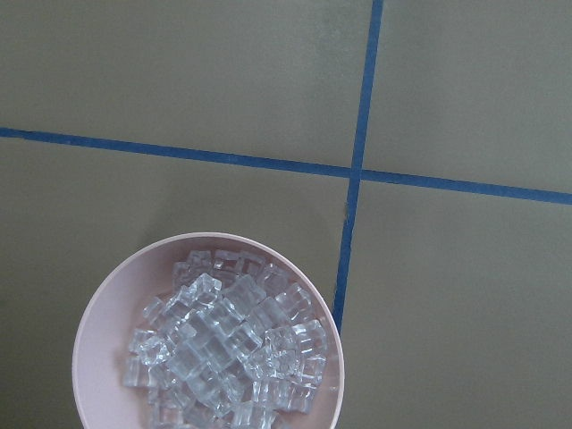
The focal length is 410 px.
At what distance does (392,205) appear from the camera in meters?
0.393

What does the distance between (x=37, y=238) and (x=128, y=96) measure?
0.560ft

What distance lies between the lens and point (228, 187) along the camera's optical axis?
405 mm

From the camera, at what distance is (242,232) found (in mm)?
402

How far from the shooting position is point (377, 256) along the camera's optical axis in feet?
1.285

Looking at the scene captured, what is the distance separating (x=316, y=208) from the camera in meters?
0.398

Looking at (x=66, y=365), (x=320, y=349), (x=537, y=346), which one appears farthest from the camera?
(x=66, y=365)

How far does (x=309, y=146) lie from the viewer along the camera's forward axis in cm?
40.2

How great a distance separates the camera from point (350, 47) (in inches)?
15.90

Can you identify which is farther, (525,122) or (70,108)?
(70,108)

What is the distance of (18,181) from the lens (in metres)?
0.421

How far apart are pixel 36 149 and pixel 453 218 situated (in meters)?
0.420

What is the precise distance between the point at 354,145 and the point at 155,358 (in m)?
0.262

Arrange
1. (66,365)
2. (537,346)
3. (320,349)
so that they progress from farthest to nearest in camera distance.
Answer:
(66,365), (537,346), (320,349)

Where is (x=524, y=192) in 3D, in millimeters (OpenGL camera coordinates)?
(221, 19, -385)

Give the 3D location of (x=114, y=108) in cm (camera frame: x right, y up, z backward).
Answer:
(-17.4, 10.6, -41.8)

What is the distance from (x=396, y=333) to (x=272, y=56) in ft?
0.962

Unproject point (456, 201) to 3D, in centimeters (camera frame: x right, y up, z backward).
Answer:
(15.9, 1.1, -38.9)

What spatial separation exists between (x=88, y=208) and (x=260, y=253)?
20.0cm

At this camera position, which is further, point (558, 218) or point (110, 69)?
point (110, 69)

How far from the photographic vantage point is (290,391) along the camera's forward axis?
33.8cm

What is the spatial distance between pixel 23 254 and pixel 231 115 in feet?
0.829

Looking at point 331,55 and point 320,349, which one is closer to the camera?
point 320,349
